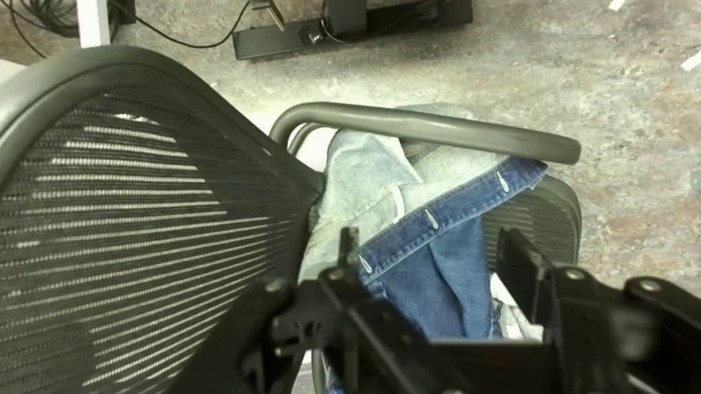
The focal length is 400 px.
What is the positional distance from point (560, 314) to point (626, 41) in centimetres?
127.8

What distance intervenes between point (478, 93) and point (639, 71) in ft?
1.419

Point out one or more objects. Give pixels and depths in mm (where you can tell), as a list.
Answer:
- seat [553, 213]: 679 mm
- denim jacket [424, 227]: 588 mm
- armrest [432, 127]: 451 mm
- mesh backrest [137, 230]

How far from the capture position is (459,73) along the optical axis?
1.103m

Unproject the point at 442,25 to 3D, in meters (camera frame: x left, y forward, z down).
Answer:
(-0.236, 1.060, -0.458)

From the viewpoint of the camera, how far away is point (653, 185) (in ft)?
3.658

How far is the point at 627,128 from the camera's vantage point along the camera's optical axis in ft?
3.613

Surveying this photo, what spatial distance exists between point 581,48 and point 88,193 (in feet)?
3.971

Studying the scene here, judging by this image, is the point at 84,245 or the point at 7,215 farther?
the point at 84,245

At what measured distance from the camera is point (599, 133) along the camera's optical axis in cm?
110.5

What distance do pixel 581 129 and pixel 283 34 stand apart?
84.7cm

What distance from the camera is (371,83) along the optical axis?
3.659ft

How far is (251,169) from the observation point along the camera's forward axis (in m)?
0.388

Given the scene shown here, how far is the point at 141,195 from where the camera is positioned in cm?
28.6

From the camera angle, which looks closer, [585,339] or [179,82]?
[585,339]

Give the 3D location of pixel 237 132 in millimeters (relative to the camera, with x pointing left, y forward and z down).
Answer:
(100, 350, -58)

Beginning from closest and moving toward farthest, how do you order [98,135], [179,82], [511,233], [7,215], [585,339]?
[585,339], [511,233], [7,215], [98,135], [179,82]

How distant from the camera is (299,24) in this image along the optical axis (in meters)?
1.039
